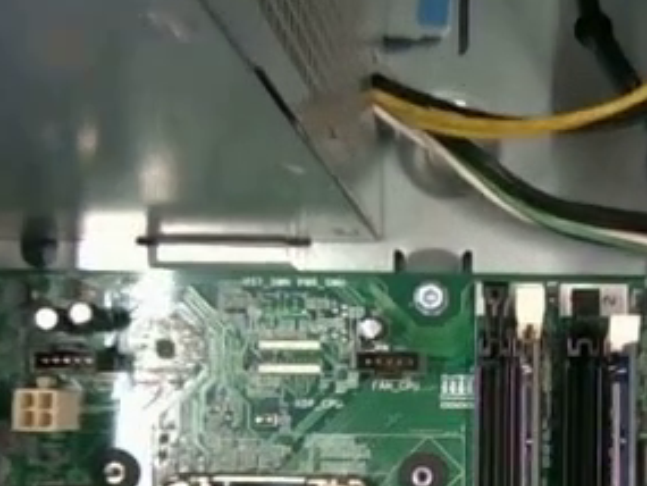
- what is distance of the spot at [144, 132] to the camera
Use centimeters. Leave out the unit.
= 14.4
- How far off is the spot at [334, 194] from whoever took this picture, in centimeters? Leave out the unit.
= 17.9
- What is the distance between the camera and the spot at [573, 12], in centimeters? Leave out the unit.
= 23.6
- How far is it from the spot at [7, 371] over to the spot at [396, 185], in centimeters? Leave out the unit.
= 10.7
